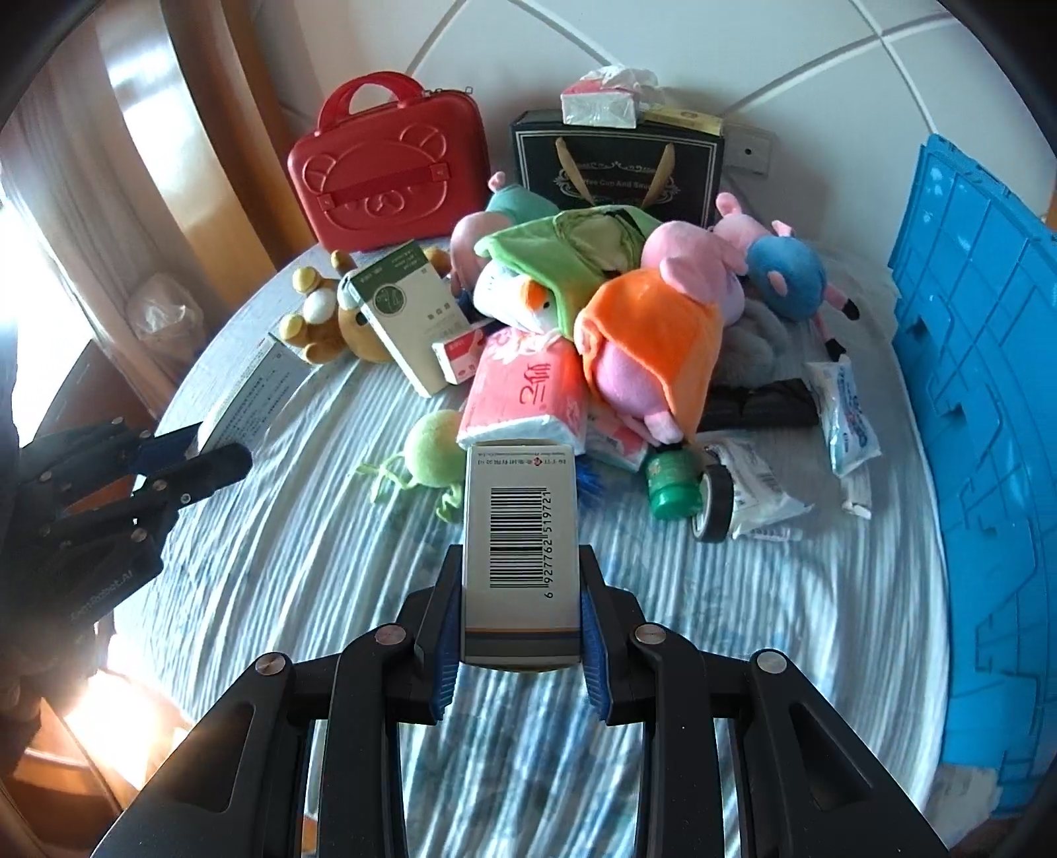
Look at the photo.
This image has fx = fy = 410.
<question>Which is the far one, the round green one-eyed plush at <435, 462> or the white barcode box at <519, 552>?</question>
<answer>round green one-eyed plush</answer>
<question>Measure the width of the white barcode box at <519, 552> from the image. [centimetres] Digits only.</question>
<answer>3</answer>
